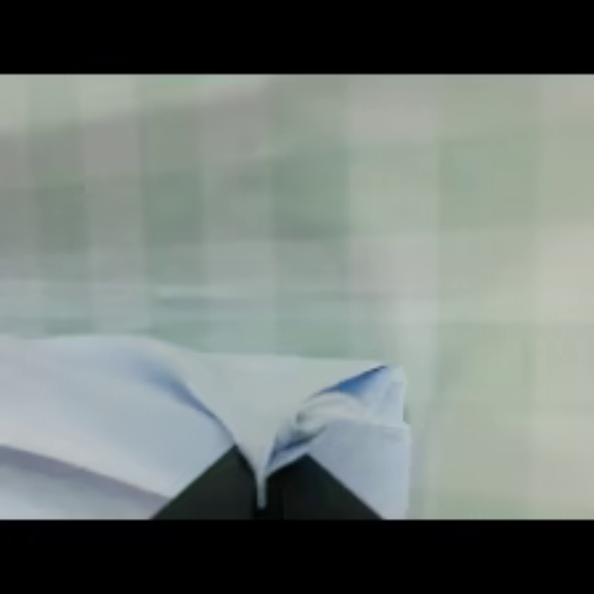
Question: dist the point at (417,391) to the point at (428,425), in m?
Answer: 0.017 meters

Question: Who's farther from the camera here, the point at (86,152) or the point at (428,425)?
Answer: the point at (86,152)

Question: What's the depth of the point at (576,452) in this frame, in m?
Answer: 0.262 meters

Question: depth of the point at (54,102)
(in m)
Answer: 0.366 meters

